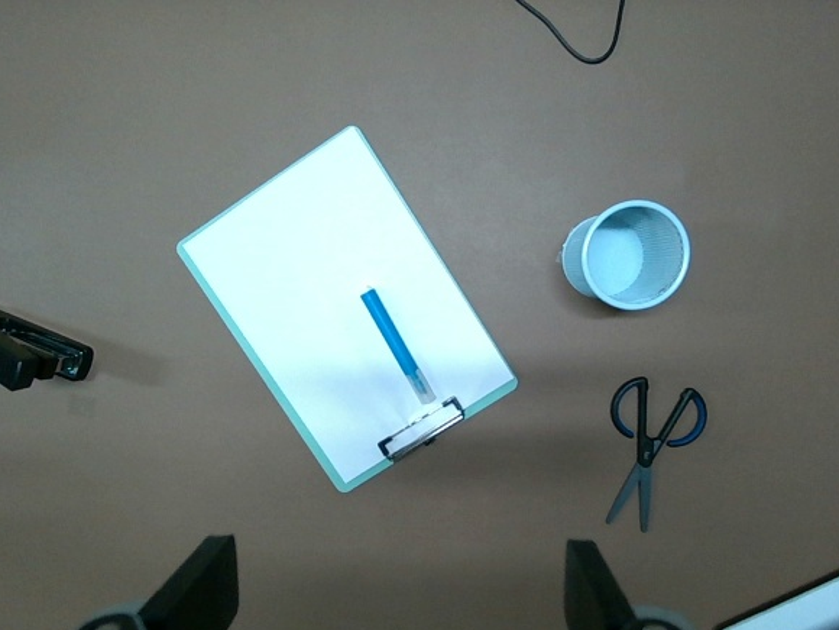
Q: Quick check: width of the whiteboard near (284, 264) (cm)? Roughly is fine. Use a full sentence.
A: The whiteboard near (284, 264) is roughly 22 cm across.
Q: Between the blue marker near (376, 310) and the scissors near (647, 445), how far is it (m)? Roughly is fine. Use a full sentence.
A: The vector from the scissors near (647, 445) to the blue marker near (376, 310) has a length of 0.31 m.
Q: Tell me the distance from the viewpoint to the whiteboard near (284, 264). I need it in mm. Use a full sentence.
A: The distance from the camera to the whiteboard near (284, 264) is 568 mm.
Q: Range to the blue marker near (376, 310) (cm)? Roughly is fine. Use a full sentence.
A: From where the picture was taken, the blue marker near (376, 310) is about 56 cm away.
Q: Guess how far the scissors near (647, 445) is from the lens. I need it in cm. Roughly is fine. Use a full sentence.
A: The distance between the lens and the scissors near (647, 445) is 58 cm.
